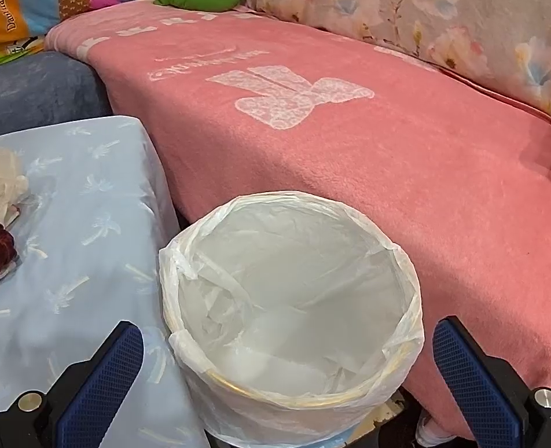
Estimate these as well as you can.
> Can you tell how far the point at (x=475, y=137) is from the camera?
About 55.4 cm.
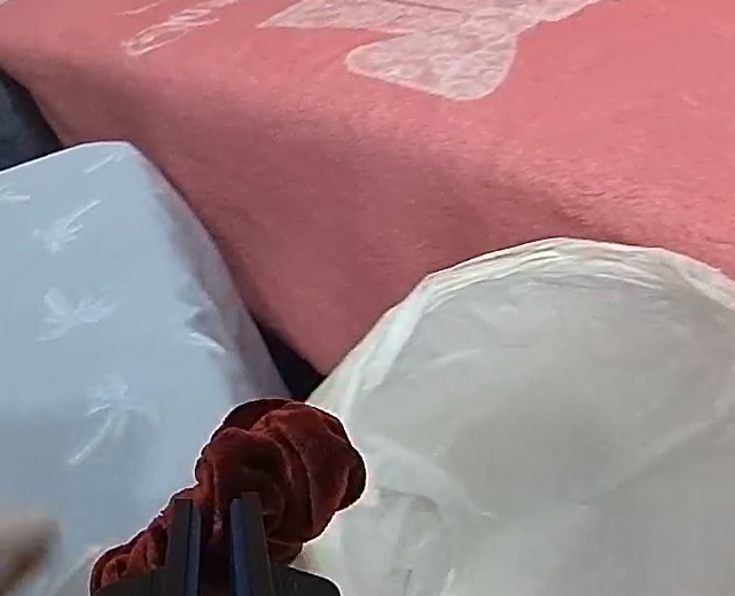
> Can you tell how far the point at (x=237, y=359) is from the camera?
About 34.5 cm.
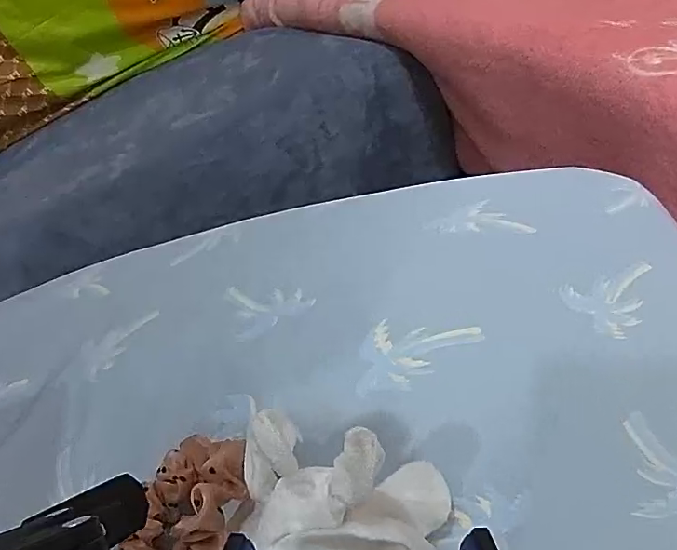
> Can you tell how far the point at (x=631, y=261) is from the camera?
About 25.5 cm.
